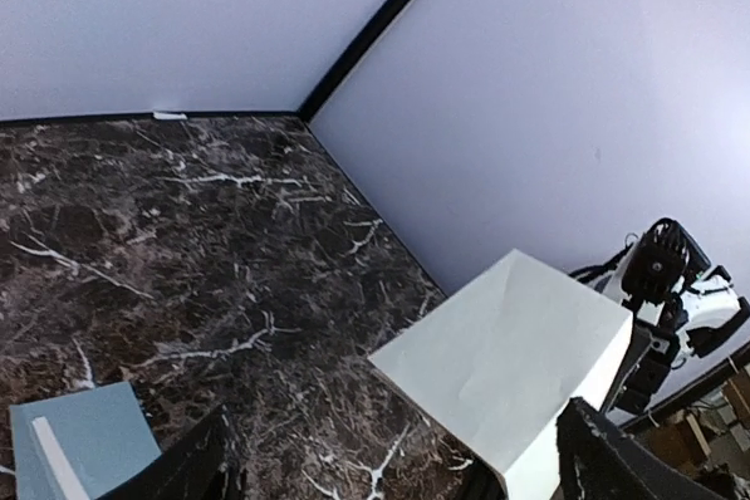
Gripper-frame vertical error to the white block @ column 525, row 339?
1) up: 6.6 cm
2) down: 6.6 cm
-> 2)
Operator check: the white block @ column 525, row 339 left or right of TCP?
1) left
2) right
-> 2)
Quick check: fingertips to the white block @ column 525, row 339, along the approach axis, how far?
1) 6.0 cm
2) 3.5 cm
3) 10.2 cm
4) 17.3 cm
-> 3)
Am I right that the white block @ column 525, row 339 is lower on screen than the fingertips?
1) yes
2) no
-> 2)
